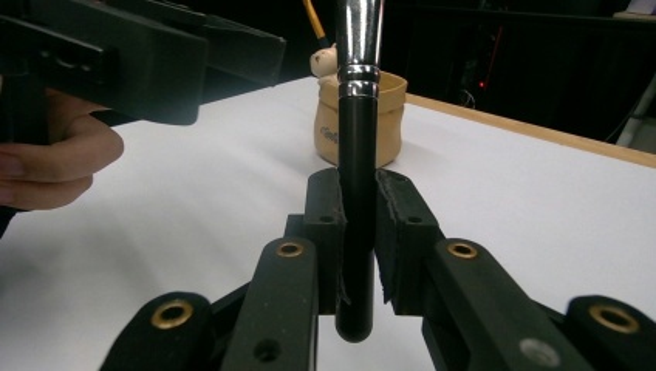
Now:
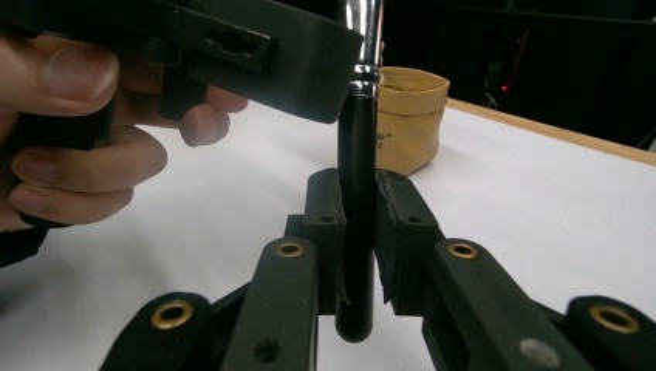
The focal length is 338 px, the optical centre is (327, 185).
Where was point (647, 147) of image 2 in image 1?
[615, 141]
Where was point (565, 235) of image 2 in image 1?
[517, 226]
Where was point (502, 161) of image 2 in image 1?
[463, 157]
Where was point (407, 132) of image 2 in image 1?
hidden
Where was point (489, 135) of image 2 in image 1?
[454, 131]
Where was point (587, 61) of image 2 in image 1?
[557, 57]
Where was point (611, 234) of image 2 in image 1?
[560, 223]
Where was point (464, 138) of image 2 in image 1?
[430, 135]
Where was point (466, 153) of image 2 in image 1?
[430, 150]
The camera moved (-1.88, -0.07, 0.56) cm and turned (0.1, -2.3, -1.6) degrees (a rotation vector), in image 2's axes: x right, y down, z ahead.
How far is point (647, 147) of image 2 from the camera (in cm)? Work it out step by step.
In image 1: (615, 141)
Lens distortion: small
Corrected for the turn = (615, 141) rotated by (-0.1, 2.3, 1.6) degrees = (640, 149)
Disparity in x = 640 − 647 = -7 px, too small to triangulate
Depth ≈ 125.3 cm
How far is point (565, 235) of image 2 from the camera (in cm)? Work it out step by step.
In image 1: (517, 226)
Lens distortion: small
Corrected for the turn = (517, 226) rotated by (-0.1, 2.3, 1.6) degrees = (534, 233)
Disparity in x = 534 − 565 = -31 px
Pixels from centre = 534 − 327 = 207 px
Depth = (focal length × move right − pixels from centre × move ahead) / disparity = (338 × (-1.88) − 207 × 0.56) / (-31) = (-635.44 − 115.92) / (-31) = -751.36 / (-31) = 24.2 cm
